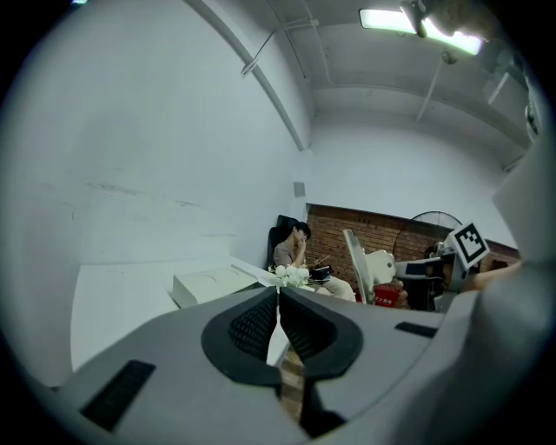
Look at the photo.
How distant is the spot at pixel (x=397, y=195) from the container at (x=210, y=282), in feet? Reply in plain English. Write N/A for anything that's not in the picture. About 6.9 ft apart.
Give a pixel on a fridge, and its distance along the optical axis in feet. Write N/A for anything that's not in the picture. N/A
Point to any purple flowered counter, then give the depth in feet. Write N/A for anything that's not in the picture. N/A
